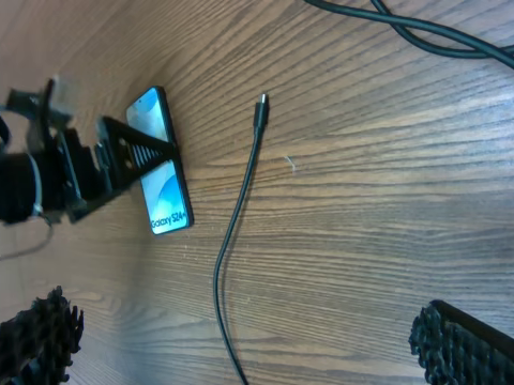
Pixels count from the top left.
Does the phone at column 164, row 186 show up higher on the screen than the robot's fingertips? Yes.
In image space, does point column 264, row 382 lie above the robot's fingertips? No.
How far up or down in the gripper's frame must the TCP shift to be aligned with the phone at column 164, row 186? 81 mm down.
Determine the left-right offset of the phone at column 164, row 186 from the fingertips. 100 mm to the left.
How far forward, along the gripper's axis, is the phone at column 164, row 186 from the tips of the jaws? About 273 mm.
